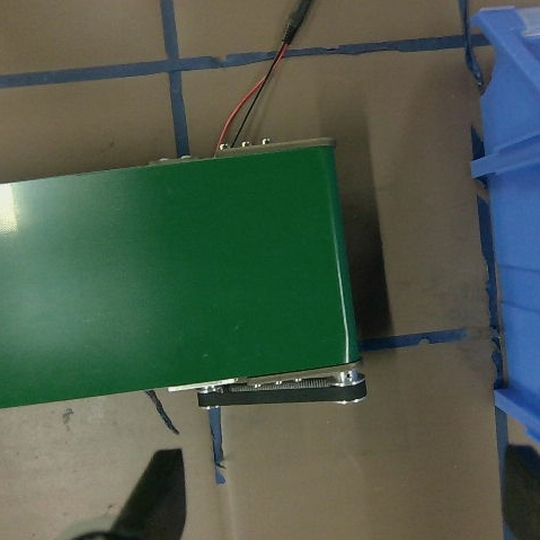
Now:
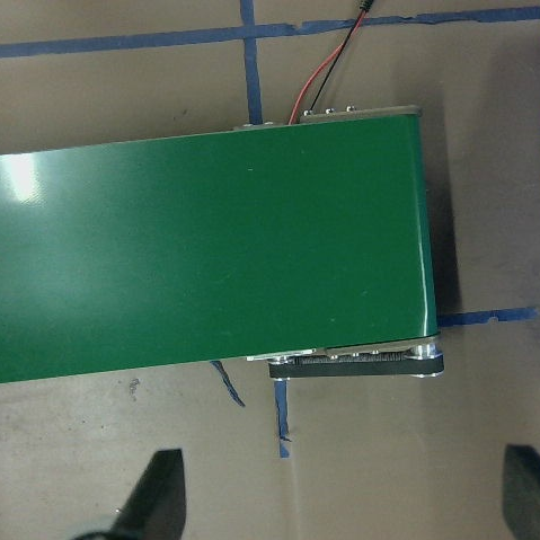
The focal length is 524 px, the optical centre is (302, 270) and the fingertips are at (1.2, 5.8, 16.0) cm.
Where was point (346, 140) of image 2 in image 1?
[263, 173]
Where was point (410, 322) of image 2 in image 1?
[331, 351]
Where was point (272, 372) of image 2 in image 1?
[200, 401]
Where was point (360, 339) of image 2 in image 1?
[282, 368]
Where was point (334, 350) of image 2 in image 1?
[258, 378]
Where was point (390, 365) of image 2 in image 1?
[314, 392]
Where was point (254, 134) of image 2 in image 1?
[174, 168]
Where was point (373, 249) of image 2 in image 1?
[293, 280]
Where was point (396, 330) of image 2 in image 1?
[317, 359]
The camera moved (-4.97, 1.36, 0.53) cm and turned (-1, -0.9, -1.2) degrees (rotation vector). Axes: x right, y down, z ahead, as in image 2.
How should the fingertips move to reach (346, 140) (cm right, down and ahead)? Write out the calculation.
In image 1: (263, 173)
Lens distortion: small
Without the rotation = (263, 173) rotated by (1, 0.9, 1.2) degrees = (273, 163)
Disparity in x = 273 - 346 = -73 px
Pixels from centre = 273 - 302 = -29 px
Depth = (focal length · move right - pixels from centre · move ahead) / disparity = (524 · (-4.97) - (-29) · 0.53) / (-73) = (-2604.28 - (-15.37)) / (-73) = -2588.91 / (-73) = 35.5 cm
Right of the camera = (x - centre x) · depth / focal length = (346 - 302) · 35.5 / 524 = 3.0 cm
Down from the camera = (y - centre y) · depth / focal length = (140 - 270) · 35.5 / 524 = -8.8 cm
From the fingertips = (right, down, depth) - fingertips = (3.0, -8.8, 35.5) - (1.2, 5.8, 16.0) = (1.8, -14.6, 19.5) cm
Between the fingers? no
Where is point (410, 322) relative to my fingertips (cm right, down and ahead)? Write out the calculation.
In image 1: (331, 351)
Lens distortion: small
Without the rotation = (331, 351) rotated by (1, 0.9, 1.2) degrees = (338, 342)
Disparity in x = 338 - 410 = -72 px
Pixels from centre = 338 - 302 = 36 px
Depth = (focal length · move right - pixels from centre · move ahead) / disparity = (524 · (-4.97) - 36 · 0.53) / (-72) = (-2604.28 - 19.08) / (-72) = -2623.36 / (-72) = 36.4 cm
Right of the camera = (x - centre x) · depth / focal length = (410 - 302) · 36.4 / 524 = 7.5 cm
Down from the camera = (y - centre y) · depth / focal length = (322 - 270) · 36.4 / 524 = 3.6 cm
From the fingertips = (right, down, depth) - fingertips = (7.5, 3.6, 36.4) - (1.2, 5.8, 16.0) = (6.3, -2.2, 20.4) cm
Between the fingers? no
